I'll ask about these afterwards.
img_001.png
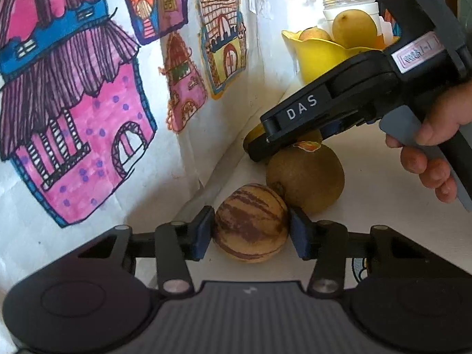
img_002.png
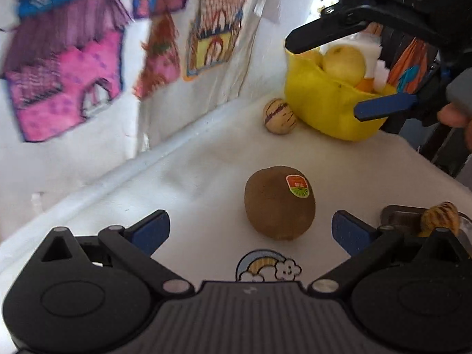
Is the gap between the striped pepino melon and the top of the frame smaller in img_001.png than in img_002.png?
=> no
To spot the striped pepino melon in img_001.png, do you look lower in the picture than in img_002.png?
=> yes
